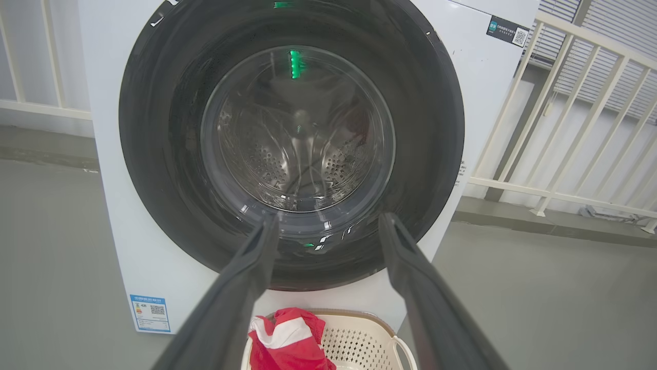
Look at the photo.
The range from the camera to the door @ (426, 128) is 374 millimeters.
From the viewpoint of this photo, the spot at (302, 349) is 442 millimeters away.
As far as I can tell, the spot at (156, 196) is 376 millimeters from the camera.
In this image, the spot at (56, 96) is behind the spot at (370, 270) by roughly 641 millimeters.
